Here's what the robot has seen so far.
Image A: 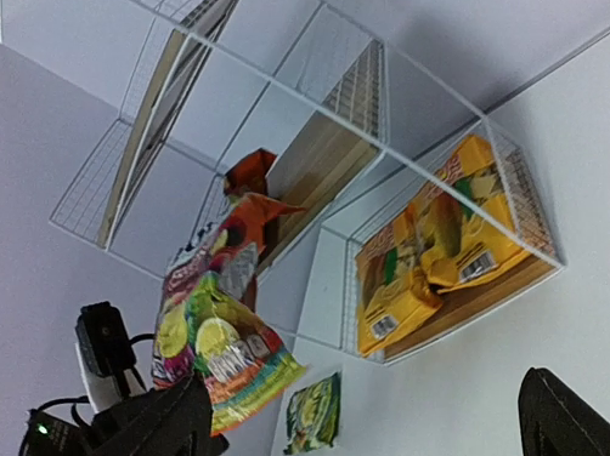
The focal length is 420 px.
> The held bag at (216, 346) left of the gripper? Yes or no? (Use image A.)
Yes.
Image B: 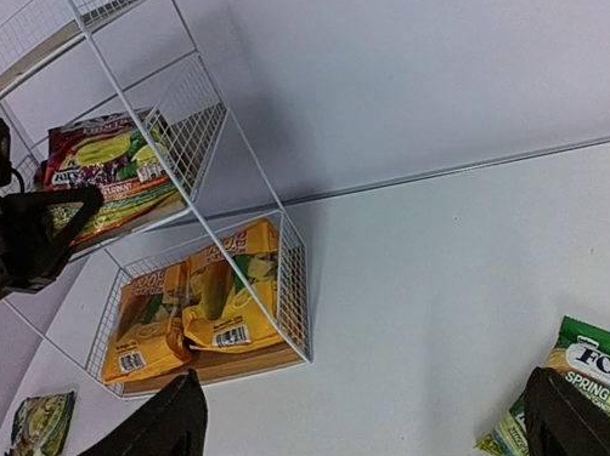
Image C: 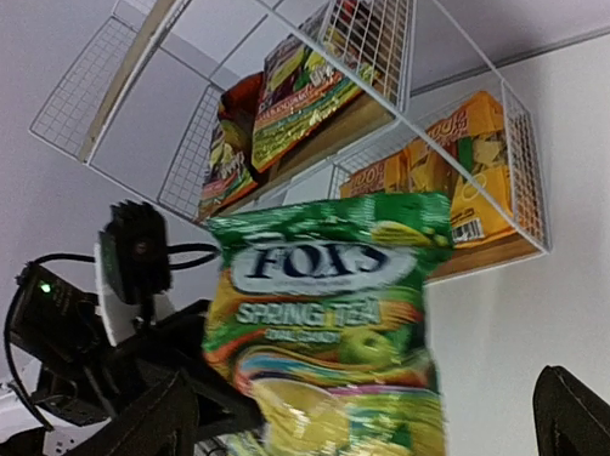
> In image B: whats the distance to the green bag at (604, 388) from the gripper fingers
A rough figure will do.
Estimated at 13 inches.
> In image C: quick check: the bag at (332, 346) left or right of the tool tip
Left for the bag at (332, 346).
